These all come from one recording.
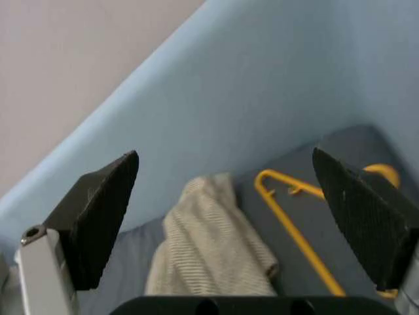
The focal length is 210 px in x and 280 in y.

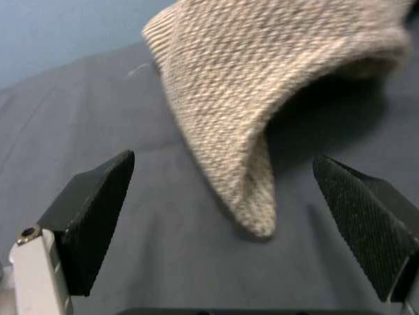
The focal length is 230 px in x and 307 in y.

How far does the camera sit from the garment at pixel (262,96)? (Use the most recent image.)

Somewhere near 4.9 inches.

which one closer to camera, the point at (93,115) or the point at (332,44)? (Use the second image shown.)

It looks like the point at (332,44) is nearer.

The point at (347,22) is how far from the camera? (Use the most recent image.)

Somewhere near 4.9 inches.

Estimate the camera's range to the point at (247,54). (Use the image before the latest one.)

It's about 20.4 inches away.

